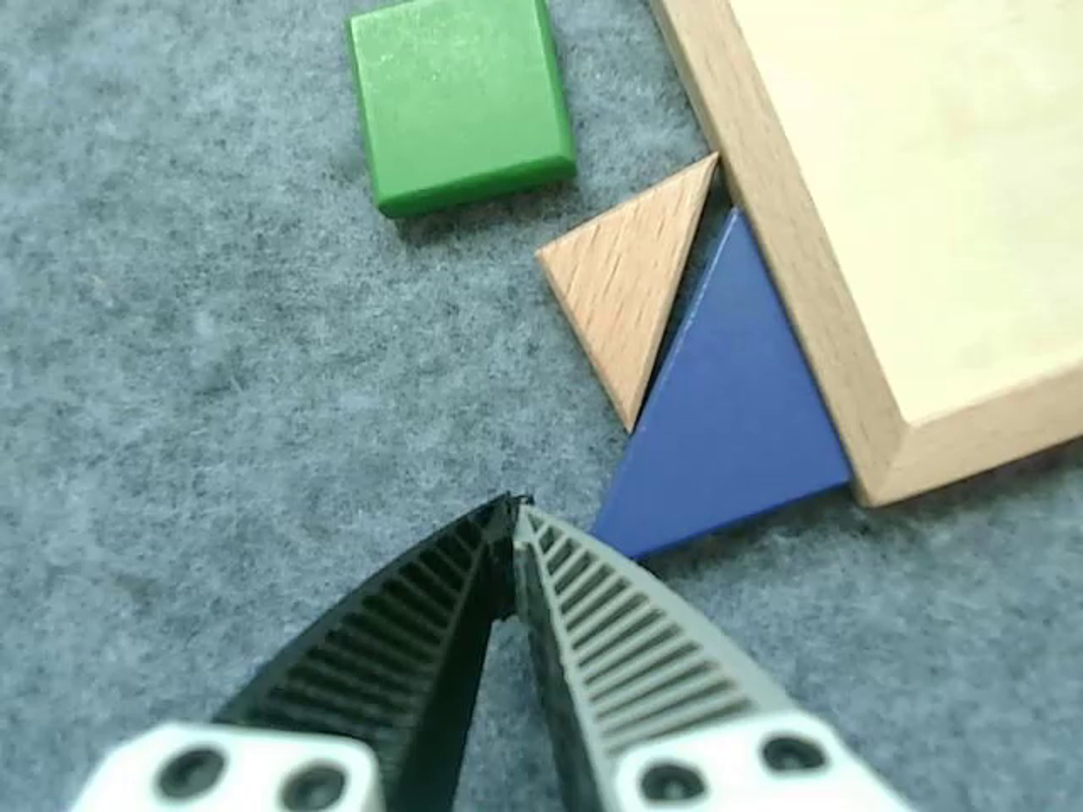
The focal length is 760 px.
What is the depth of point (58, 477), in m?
0.14
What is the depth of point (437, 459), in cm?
13.5
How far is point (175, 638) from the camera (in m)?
0.14
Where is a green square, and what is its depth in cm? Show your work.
Location: (461, 98)
Endpoints: (359, 116), (563, 82)
Size in pixels = sqrt((563 - 359)^2 + (116 - 82)^2) = 207 px
Actual size: about 3.5 cm
Distance from the camera = focal length * actual size / size in pixels = 760 * 3.5 / 207 = 12.9 cm
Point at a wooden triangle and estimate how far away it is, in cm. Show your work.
Location: (635, 281)
Endpoints: (538, 249), (676, 292)
Size in pixels = sqrt((676 - 538)^2 + (292 - 249)^2) = 145 px
Actual size: about 2.4 cm
Distance from the camera = focal length * actual size / size in pixels = 760 * 2.4 / 145 = 12.6 cm
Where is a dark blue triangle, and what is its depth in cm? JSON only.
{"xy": [730, 408], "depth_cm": 12.0}
